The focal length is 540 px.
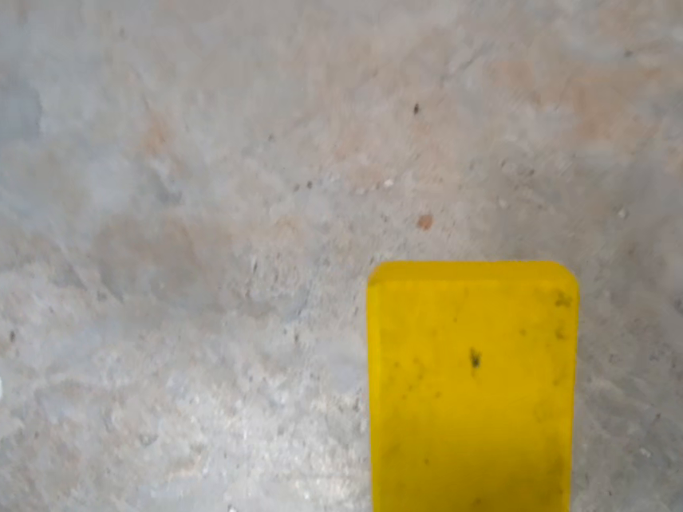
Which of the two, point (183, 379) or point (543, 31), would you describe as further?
point (183, 379)

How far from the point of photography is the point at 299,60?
135mm

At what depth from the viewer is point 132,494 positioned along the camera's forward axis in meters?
0.151

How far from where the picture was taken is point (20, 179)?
0.508ft

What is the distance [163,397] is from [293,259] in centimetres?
4.6

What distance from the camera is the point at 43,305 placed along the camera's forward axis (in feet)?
0.506

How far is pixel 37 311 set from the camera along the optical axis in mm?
155

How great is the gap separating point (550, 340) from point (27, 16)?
14.8 centimetres

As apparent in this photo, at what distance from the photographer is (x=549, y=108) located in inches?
4.73

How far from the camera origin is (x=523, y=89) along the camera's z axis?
0.122 m

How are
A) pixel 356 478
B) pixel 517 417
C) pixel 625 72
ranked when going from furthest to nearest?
pixel 356 478
pixel 625 72
pixel 517 417

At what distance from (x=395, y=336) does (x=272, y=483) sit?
81 millimetres

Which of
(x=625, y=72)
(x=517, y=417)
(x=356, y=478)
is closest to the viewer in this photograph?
(x=517, y=417)

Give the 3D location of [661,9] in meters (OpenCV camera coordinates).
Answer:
(0.074, -0.054, 0.113)

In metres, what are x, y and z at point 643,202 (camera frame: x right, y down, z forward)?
(0.071, -0.012, 0.115)

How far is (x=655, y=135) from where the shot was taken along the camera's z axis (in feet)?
0.374

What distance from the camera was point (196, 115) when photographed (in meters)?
0.143

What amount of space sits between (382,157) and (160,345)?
0.070 metres

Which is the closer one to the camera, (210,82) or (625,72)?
(625,72)

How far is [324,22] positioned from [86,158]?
0.219 ft

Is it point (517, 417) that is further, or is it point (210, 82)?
point (210, 82)

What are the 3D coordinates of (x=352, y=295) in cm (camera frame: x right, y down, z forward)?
(0.4, 0.9, 13.4)

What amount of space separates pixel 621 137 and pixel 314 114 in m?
0.074
